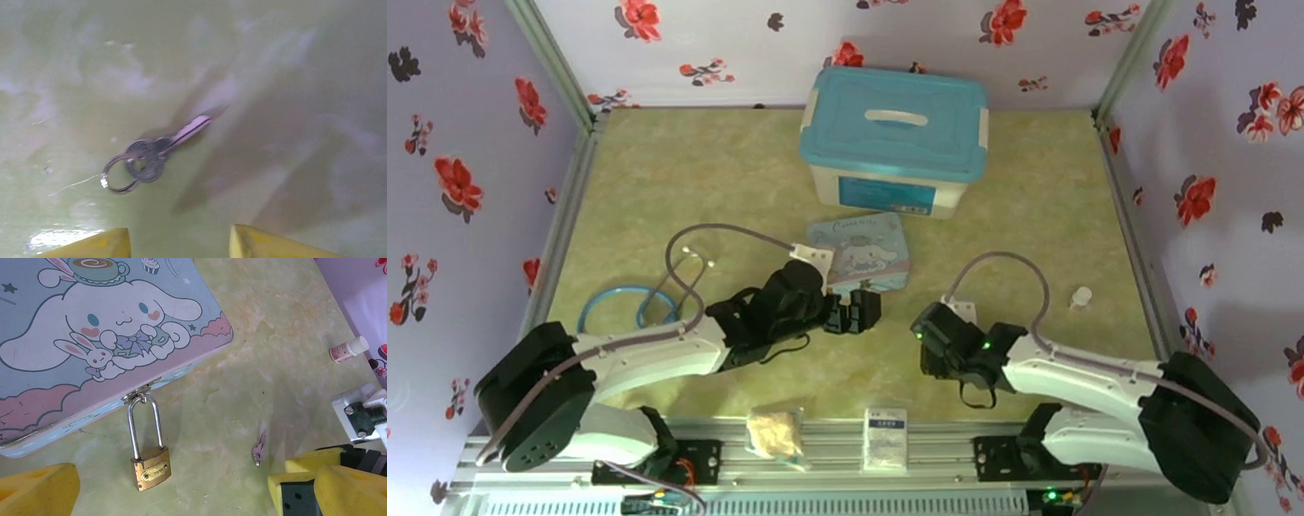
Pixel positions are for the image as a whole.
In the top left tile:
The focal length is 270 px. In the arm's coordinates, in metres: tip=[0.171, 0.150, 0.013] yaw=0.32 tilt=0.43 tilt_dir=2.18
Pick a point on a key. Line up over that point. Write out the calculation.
Key: at (153, 158)
Spot straight below the gripper: (182, 233)
Error right in the picture ≈ -0.011 m
Error up in the picture ≈ 0.028 m
Picture right, in the arm's axes = (cos(yaw), sin(yaw)) = (cos(0.32), sin(0.32)) = (0.949, 0.315)
Picture up, in the arm's axes = (-sin(yaw), cos(yaw)) = (-0.315, 0.949)
Move = error right × picture right + error up × picture up = -0.011 × (0.949, 0.315) + 0.028 × (-0.315, 0.949) = (-0.019, 0.023) m
Goal = tip + move = (0.171, 0.150) + (-0.019, 0.023) = (0.152, 0.173) m
Distance to move = √((-0.019)² + 0.023²) = 0.030 m
Lined up before the move (within 0.02 m)? 0.030 ≥ 0.02, so no
